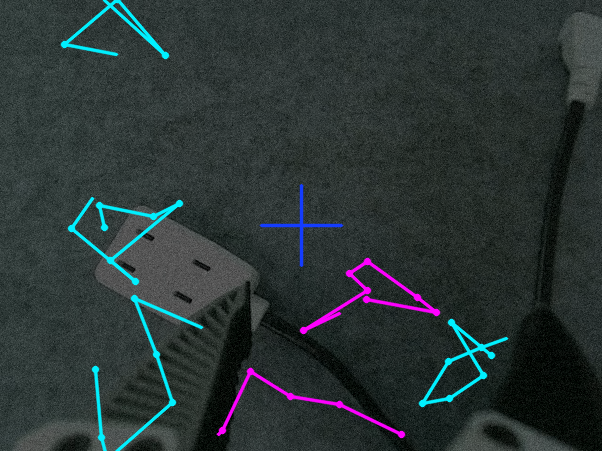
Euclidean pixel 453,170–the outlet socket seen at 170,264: 92 millimeters.
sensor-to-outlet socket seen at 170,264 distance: 120 millimeters.
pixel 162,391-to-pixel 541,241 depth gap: 50 millimeters.
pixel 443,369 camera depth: 134 millimeters.
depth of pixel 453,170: 137 millimeters.
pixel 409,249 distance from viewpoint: 136 millimeters.
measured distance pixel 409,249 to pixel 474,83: 58 millimeters.
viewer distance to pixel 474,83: 139 millimeters.
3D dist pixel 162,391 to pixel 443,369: 89 millimeters.
